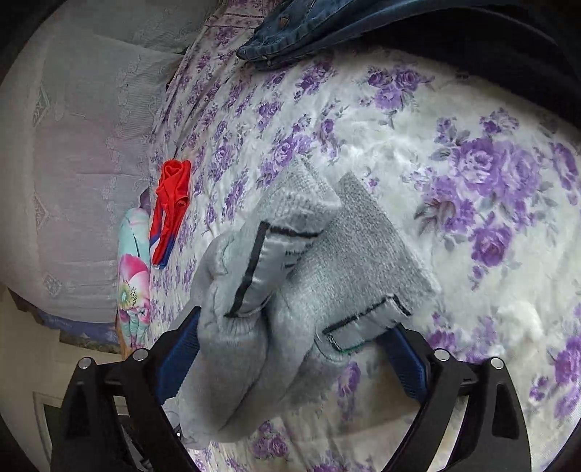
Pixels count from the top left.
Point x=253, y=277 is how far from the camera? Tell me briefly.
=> The z-distance from the camera to point x=253, y=277 is 3.3 in.
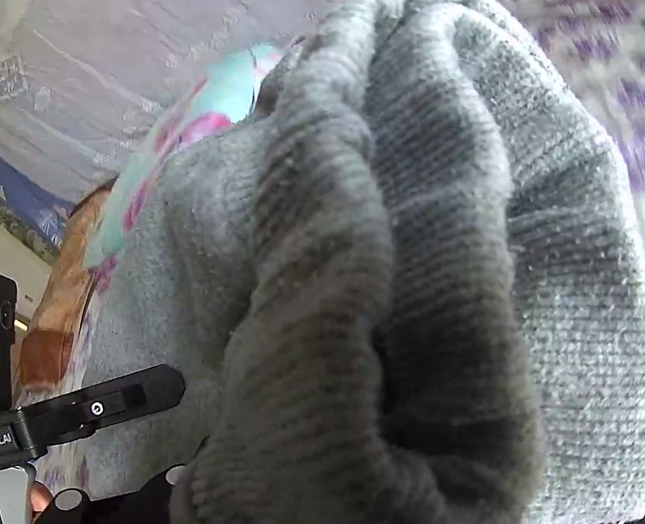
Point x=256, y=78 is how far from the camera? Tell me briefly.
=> The z-distance from the camera to point x=256, y=78 is 24.6 in.
